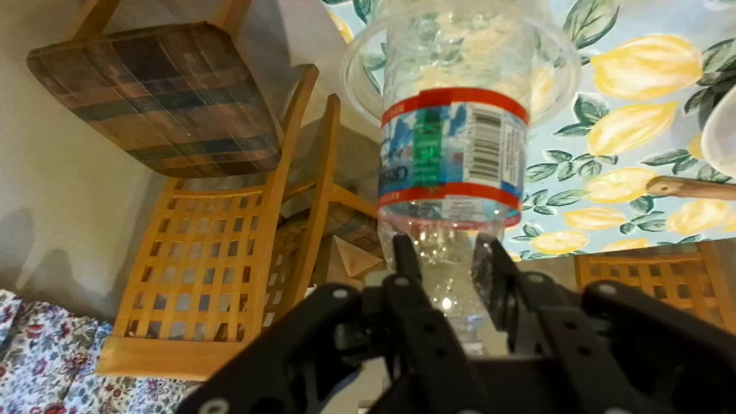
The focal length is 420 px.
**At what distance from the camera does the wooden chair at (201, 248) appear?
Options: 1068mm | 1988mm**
1068mm

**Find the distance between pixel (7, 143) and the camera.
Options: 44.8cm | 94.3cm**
94.3cm

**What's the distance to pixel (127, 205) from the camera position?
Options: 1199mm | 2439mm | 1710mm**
1199mm

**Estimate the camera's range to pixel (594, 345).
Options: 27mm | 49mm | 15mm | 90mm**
90mm

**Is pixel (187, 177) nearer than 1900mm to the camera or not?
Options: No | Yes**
Yes

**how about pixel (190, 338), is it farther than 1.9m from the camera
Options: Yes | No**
No

